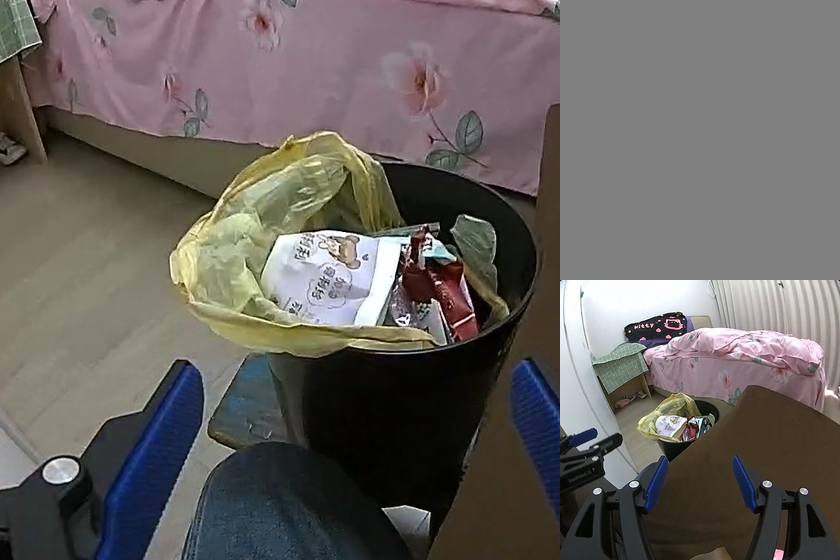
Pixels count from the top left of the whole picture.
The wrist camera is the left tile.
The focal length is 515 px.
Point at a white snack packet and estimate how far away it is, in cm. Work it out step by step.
Location: (329, 283)
Endpoints: (262, 272), (394, 284)
Size in the image = sqrt((394 - 262)**2 + (284 - 272)**2) = 133 px
Actual size ~ 8.7 cm
Distance = focal length * actual size / size in the image = 515 * 8.7 / 133 = 33.7 cm
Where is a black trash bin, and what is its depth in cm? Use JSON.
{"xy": [402, 400], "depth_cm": 31.0}
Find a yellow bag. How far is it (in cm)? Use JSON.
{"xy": [225, 258], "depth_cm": 33.4}
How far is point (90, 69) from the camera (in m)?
1.179
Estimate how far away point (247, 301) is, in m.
0.311
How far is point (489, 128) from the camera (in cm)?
68.8
